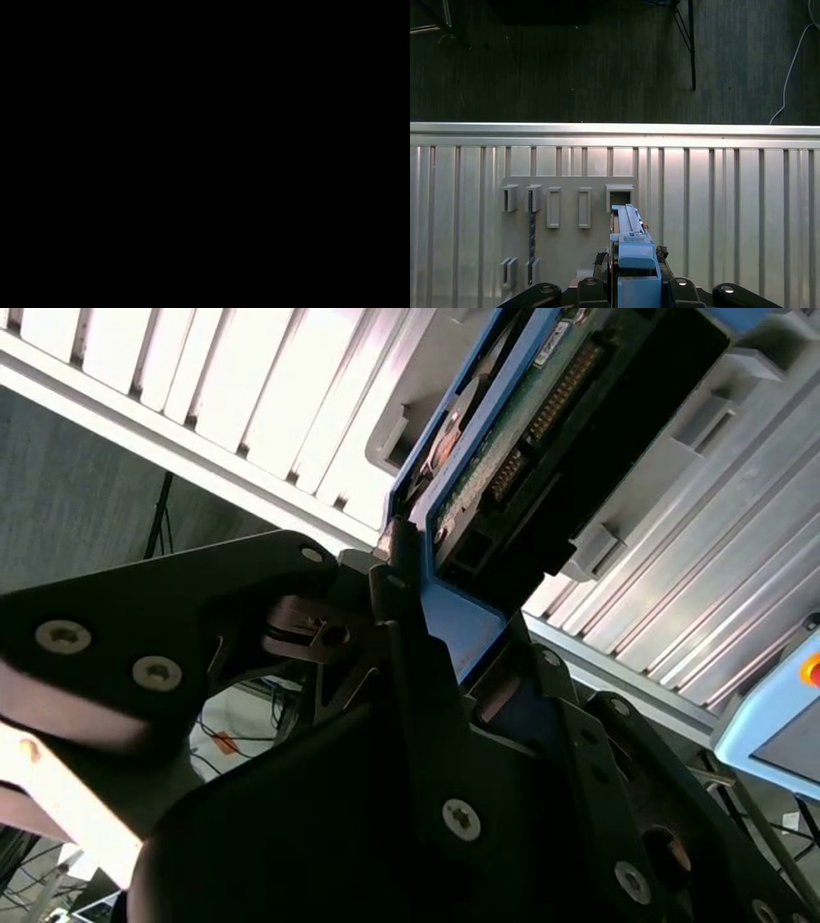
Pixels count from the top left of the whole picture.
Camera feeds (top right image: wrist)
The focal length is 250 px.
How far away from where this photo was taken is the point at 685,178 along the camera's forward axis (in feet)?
1.306

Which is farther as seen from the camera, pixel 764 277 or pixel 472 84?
pixel 472 84

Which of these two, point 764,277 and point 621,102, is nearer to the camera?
point 764,277

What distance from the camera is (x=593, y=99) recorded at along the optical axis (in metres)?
1.210

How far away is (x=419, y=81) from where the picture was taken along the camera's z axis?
1.216 m

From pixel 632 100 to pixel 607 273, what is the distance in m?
1.138

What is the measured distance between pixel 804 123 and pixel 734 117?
0.357m

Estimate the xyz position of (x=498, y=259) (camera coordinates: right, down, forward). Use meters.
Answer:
(-0.180, 0.158, 0.388)

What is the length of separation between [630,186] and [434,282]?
33.8 cm

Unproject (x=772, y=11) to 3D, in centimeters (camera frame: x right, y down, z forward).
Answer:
(78.8, -72.7, 125.6)

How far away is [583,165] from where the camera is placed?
395mm

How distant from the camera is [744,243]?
0.393 metres

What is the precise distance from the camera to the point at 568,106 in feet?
3.960

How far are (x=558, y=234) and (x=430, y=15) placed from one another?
3.519 feet

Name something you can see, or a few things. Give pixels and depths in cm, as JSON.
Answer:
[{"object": "grey holder plate", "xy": [571, 257], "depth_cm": 38.2}]

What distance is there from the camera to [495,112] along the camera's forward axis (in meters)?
1.206

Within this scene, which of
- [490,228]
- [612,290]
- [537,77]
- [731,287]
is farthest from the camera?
[537,77]

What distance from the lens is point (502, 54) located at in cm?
121.2
